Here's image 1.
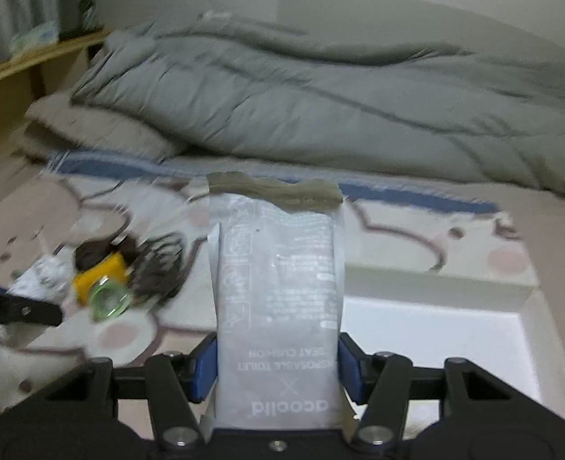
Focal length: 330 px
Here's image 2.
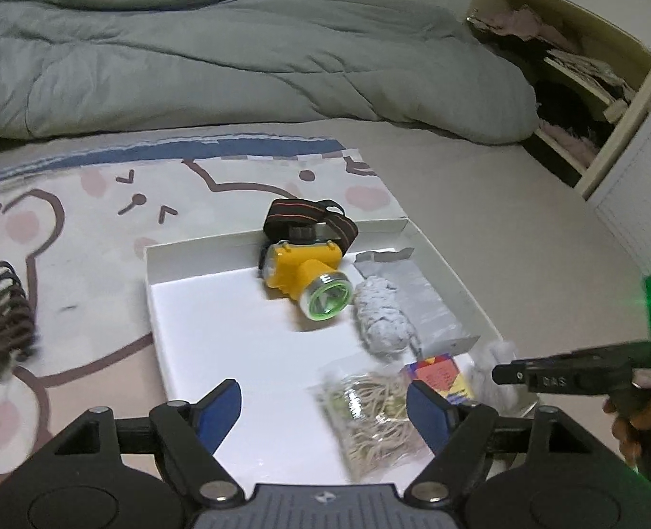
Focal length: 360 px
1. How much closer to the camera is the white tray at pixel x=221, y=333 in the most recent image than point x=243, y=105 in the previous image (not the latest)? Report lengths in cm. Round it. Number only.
39
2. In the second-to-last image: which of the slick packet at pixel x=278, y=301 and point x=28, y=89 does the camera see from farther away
point x=28, y=89
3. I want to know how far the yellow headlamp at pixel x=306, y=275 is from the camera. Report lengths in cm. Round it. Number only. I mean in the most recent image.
33
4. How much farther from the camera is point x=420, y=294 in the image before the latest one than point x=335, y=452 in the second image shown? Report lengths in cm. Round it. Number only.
9
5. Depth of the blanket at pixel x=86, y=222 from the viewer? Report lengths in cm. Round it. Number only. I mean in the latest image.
34
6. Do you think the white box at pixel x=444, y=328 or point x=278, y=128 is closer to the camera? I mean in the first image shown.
white box at pixel x=444, y=328
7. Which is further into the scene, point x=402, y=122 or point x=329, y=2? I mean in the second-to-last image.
point x=329, y=2
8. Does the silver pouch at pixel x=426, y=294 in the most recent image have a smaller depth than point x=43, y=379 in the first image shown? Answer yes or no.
No
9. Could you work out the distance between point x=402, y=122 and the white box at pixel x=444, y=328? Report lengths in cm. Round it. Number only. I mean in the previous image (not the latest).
47
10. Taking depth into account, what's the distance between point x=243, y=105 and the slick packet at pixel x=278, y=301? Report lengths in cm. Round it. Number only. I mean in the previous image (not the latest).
67
